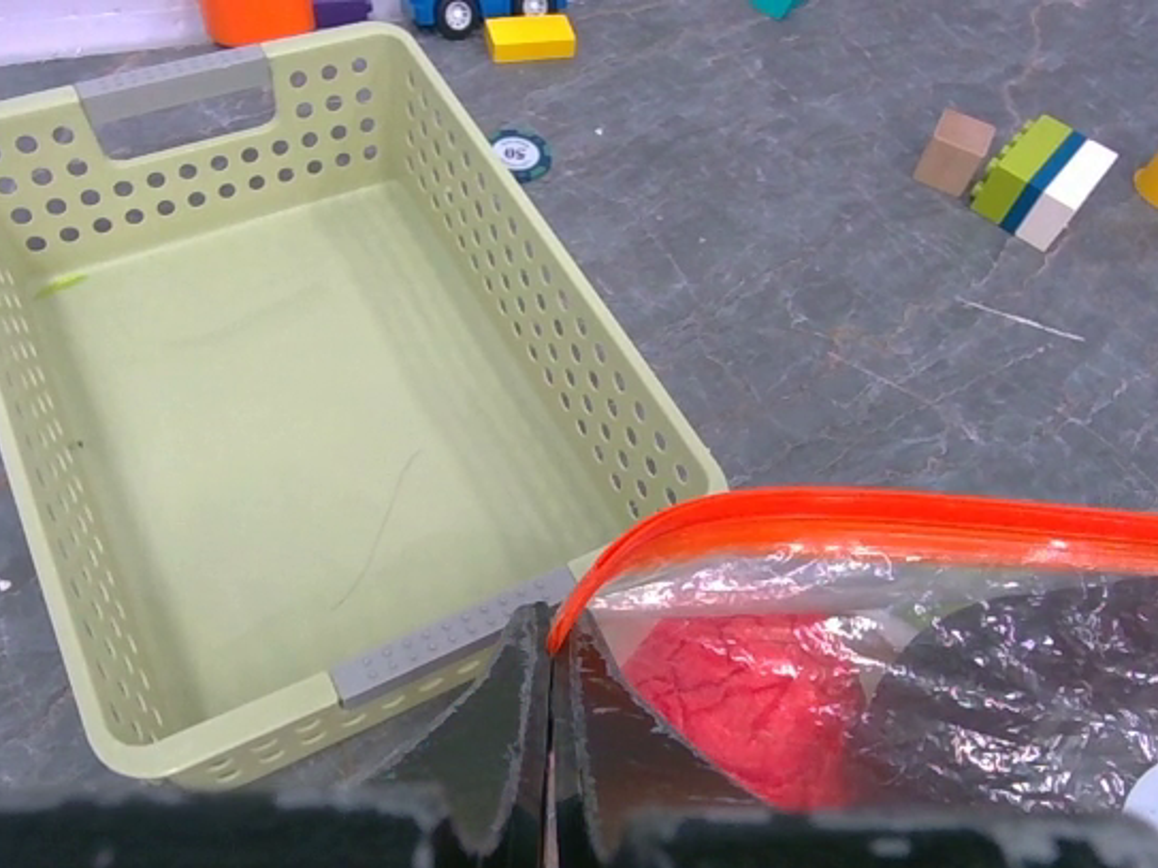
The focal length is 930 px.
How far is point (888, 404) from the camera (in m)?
0.446
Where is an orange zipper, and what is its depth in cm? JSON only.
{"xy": [819, 521], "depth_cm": 16.3}
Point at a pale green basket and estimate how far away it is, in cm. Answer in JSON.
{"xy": [342, 427], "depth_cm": 40.4}
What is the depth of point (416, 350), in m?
0.429
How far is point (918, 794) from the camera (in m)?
0.178
